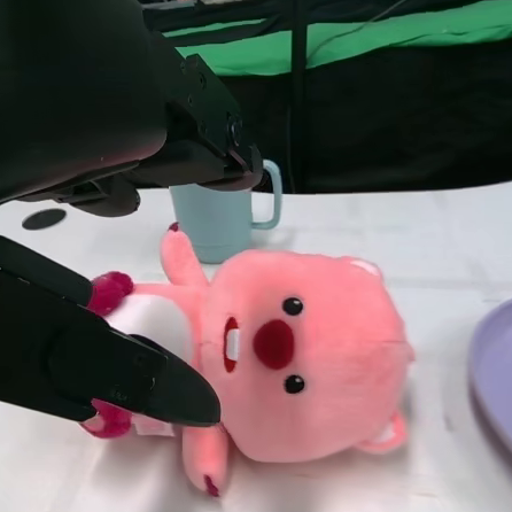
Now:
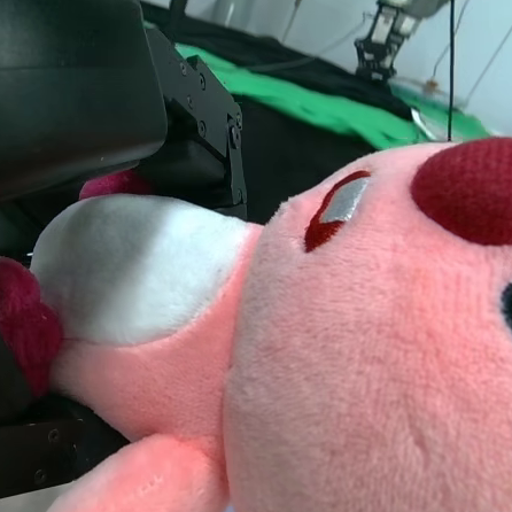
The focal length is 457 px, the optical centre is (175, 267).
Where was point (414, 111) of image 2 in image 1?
out of view
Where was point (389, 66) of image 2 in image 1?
out of view
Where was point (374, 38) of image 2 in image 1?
out of view
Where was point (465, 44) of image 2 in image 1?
out of view
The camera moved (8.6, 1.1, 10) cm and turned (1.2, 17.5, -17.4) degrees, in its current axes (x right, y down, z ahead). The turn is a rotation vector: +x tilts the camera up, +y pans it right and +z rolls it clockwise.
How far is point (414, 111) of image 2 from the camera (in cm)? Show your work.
Same point in image 1: out of view, so can't triangulate
Depth by eye ≈ 93.3 cm
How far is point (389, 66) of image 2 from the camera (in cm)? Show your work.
Same point in image 1: out of view, so can't triangulate
Depth by eye ≈ 109.7 cm
